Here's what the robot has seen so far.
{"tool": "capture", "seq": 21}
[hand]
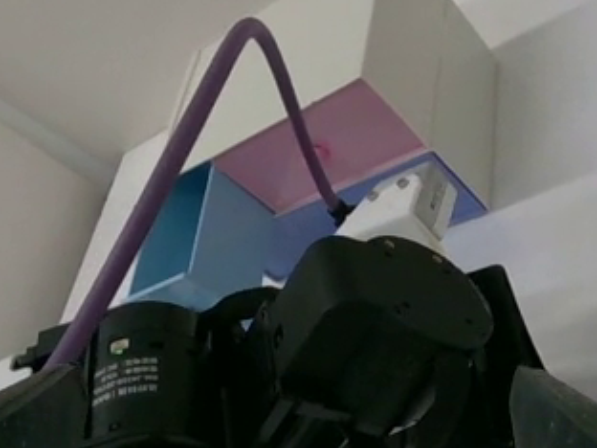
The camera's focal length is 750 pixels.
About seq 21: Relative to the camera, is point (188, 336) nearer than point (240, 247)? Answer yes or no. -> yes
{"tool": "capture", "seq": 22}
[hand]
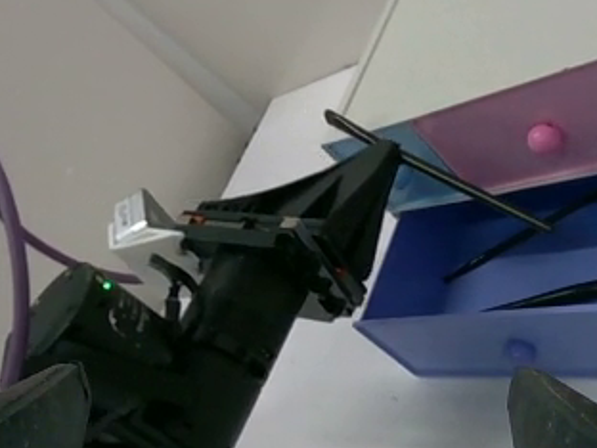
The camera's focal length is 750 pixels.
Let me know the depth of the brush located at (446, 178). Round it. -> 0.47 m
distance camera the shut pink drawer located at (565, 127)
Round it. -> 0.42 m
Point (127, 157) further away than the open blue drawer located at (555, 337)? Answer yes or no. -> yes
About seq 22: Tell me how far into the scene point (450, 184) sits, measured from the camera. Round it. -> 0.47 m
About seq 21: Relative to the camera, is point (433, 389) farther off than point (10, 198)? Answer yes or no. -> no
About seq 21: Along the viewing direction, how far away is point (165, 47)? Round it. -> 1.01 m
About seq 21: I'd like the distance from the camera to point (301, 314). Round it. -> 0.26 m
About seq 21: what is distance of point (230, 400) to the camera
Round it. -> 0.28 m
